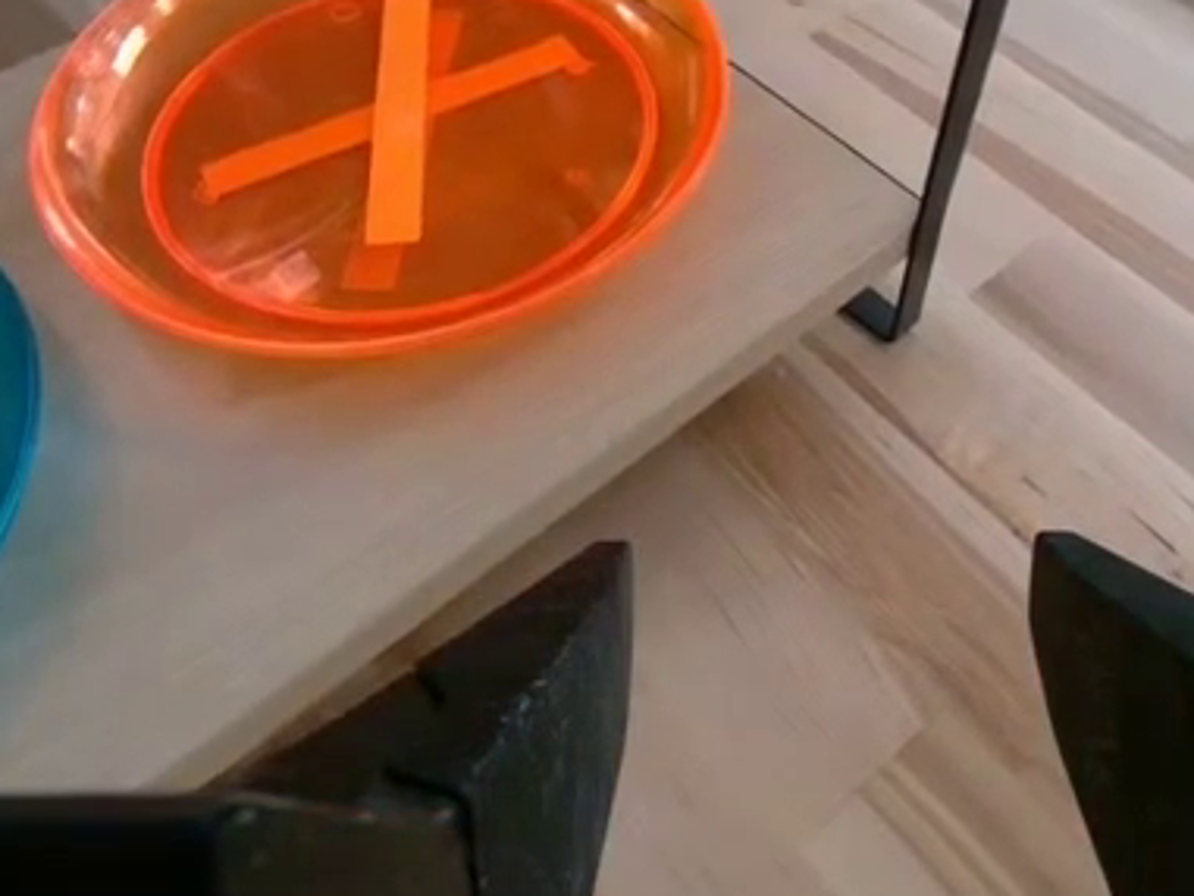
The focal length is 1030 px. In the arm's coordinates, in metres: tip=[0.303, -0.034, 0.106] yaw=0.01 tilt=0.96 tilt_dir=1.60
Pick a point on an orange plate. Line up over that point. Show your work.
Orange plate: pixel (383, 117)
Spot straight below the gripper: (806, 832)
Offset right in the image ~ -0.098 m
Offset up in the image ~ 0.152 m
Image right, in the arm's axes = (cos(yaw), sin(yaw)) = (cos(0.01), sin(0.01)) = (1.000, 0.010)
Image up, in the arm's axes = (-sin(yaw), cos(yaw)) = (-0.010, 1.000)
Move = offset right * image right + offset up * image up = -0.098 * (1.000, 0.010) + 0.152 * (-0.010, 1.000) = (-0.100, 0.151) m
Target = tip + move = (0.303, -0.034) + (-0.100, 0.151) = (0.203, 0.117) m
Distance to move = sqrt((-0.100)**2 + 0.151**2) = 0.181 m
Lined up before the move (within 0.02 m)? 0.181 >= 0.02, so no
